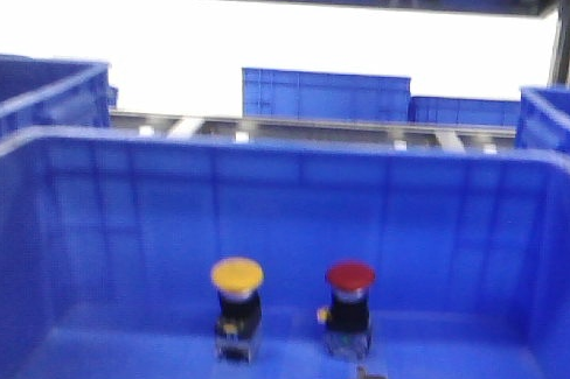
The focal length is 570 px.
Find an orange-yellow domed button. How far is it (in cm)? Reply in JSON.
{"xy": [235, 275], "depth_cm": 41.2}
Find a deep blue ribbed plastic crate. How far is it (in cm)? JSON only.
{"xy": [299, 95], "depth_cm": 121.5}
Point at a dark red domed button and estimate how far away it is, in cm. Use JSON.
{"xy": [346, 275], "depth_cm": 42.2}
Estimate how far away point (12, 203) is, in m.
0.40
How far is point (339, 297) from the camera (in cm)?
42.0
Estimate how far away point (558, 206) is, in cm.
42.8
